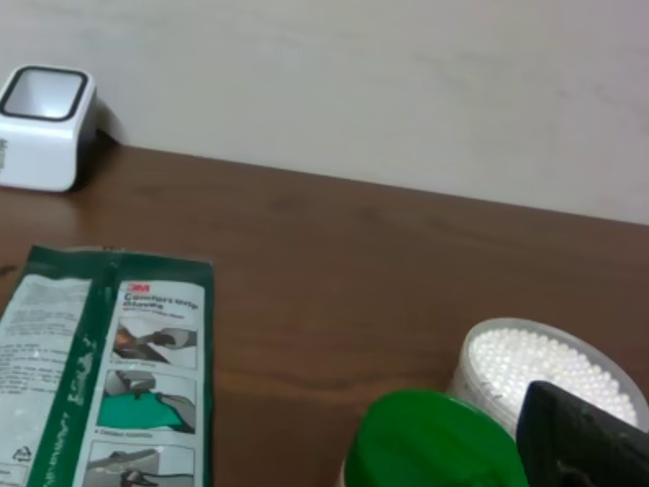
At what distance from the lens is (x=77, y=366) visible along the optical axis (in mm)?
282

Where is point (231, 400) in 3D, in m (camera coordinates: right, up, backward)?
(-0.055, -0.093, -0.311)

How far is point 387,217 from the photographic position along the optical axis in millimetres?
567

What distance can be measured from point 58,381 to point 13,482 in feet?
0.204

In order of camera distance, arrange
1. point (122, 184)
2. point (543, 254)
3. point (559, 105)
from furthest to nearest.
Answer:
point (559, 105), point (543, 254), point (122, 184)

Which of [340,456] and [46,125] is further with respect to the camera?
[46,125]

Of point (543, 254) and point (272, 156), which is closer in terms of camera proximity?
point (543, 254)

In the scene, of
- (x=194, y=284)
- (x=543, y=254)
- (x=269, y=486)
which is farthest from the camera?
(x=543, y=254)

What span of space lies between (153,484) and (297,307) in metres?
0.187

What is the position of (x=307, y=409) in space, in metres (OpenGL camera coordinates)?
(-0.011, -0.099, -0.320)

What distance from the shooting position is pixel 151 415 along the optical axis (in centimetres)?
26.9

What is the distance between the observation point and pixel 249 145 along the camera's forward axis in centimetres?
60.3

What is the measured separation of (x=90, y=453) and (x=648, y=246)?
1.979ft

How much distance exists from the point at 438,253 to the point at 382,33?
228mm

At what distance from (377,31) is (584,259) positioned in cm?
30.5

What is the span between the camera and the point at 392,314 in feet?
1.386

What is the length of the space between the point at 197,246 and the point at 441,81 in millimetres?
315

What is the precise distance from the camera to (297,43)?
0.550 meters

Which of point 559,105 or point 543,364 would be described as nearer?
point 543,364

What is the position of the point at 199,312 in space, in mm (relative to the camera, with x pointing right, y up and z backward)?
(-86, -47, -356)

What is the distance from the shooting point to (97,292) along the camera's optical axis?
34.4 cm

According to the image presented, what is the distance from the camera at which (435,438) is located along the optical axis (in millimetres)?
213

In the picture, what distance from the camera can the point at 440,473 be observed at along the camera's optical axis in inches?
7.92
